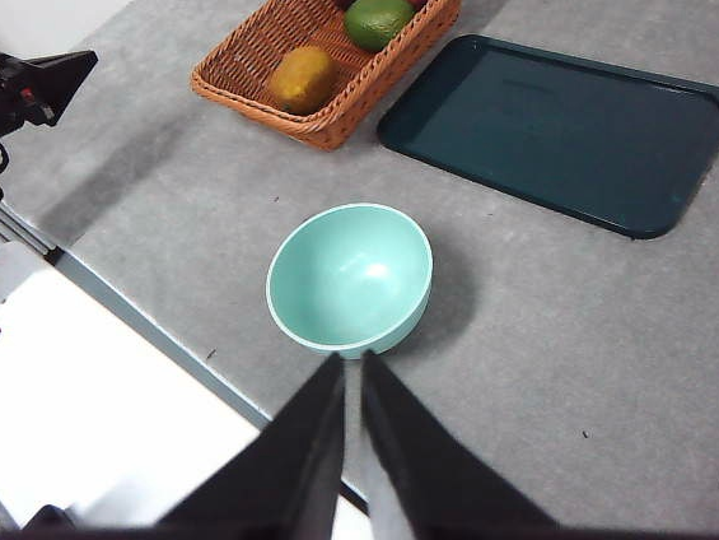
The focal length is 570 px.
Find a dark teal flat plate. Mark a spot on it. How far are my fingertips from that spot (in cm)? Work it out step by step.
Where the fingertips would meet: at (354, 370), depth ≈ 12.3 cm
Dark teal flat plate: at (556, 134), depth ≈ 48.5 cm
Ahead = object depth - fingertip depth = 48.5 - 12.3 = 36.2 cm
Right of the fingertips ≈ 17.3 cm
Down from the fingertips ≈ -11.2 cm
Distance = sqrt(ahead^2 + right^2 + down^2) = sqrt(36.2^2 + 17.3^2 + (-11.2)^2) = 41.7 cm
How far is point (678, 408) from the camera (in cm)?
34.1
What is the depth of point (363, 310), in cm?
43.1
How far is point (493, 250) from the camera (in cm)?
44.0
